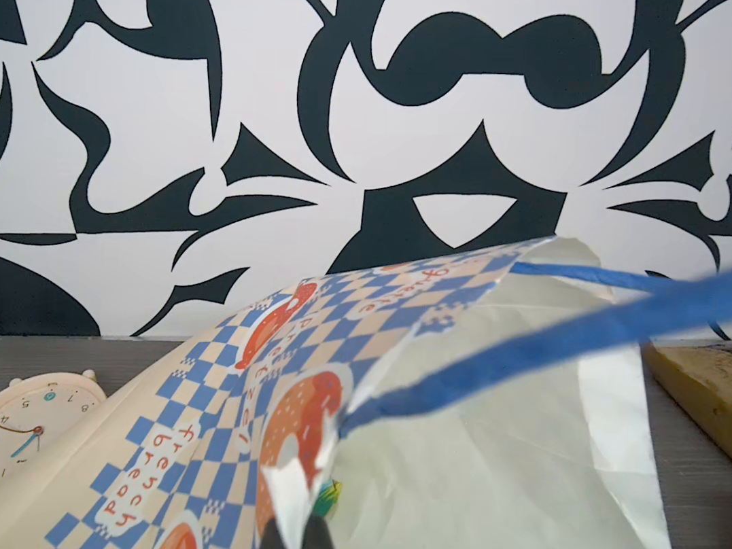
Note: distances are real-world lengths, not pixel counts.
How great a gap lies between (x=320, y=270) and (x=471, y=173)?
0.648 feet

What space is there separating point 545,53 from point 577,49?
0.100 feet

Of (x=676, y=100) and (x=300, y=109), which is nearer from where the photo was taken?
(x=300, y=109)

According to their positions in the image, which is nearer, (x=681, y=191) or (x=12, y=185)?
(x=12, y=185)

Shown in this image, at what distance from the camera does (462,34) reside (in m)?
0.458

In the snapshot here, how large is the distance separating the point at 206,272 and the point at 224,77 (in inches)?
8.27

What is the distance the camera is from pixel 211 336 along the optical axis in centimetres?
18.0

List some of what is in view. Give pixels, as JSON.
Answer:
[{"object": "checkered paper bag", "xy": [160, 503]}]

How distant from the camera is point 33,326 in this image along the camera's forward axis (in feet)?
1.719

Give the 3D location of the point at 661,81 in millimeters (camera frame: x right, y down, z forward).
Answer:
(289, -180, 519)

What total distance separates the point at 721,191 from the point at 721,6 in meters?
0.195

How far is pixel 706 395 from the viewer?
525 millimetres

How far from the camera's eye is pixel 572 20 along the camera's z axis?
471 mm

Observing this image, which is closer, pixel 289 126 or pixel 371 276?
pixel 371 276

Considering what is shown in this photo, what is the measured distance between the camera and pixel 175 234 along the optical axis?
1.643 feet

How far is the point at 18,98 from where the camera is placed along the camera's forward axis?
40.1 centimetres

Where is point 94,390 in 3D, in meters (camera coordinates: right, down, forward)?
(-0.268, 0.107, 0.409)

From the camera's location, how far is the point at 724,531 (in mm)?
443
